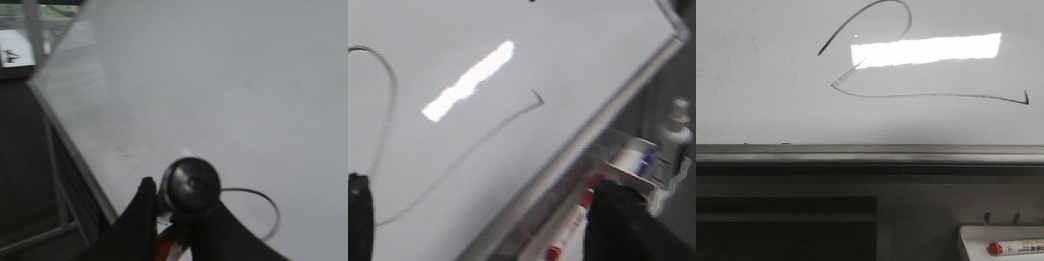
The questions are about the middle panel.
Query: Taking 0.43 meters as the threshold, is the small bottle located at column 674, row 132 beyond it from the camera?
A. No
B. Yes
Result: B
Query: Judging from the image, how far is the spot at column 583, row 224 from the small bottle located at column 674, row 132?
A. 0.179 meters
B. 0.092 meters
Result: A
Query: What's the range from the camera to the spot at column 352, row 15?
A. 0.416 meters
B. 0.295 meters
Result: A
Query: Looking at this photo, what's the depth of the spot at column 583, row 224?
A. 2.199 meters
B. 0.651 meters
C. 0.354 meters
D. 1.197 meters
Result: B
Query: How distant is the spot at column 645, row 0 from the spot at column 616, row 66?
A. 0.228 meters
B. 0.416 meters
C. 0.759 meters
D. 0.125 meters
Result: D
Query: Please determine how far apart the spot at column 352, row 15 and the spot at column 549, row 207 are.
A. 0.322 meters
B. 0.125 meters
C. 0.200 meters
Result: A
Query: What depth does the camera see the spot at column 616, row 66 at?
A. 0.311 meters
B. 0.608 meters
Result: B
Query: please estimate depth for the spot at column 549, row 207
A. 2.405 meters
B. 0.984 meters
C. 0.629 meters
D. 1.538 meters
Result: C
